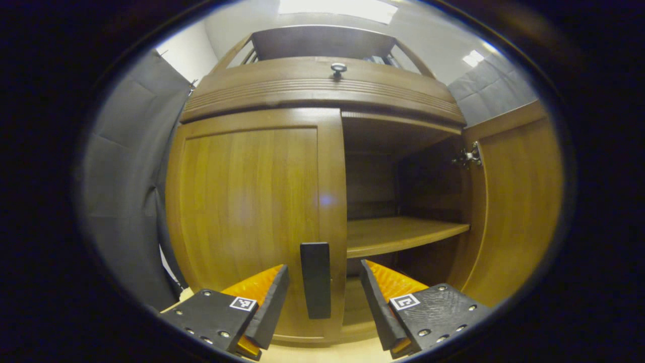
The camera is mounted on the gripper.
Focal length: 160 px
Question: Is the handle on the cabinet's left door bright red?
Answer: No, the handle on the left door is black.

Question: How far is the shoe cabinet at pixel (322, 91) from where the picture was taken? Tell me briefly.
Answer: 227 mm or so.

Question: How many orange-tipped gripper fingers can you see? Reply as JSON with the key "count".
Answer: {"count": 2}

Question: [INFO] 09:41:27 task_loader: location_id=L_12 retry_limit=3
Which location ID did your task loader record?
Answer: L_12

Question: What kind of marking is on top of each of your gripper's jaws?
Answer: A black and white square marker

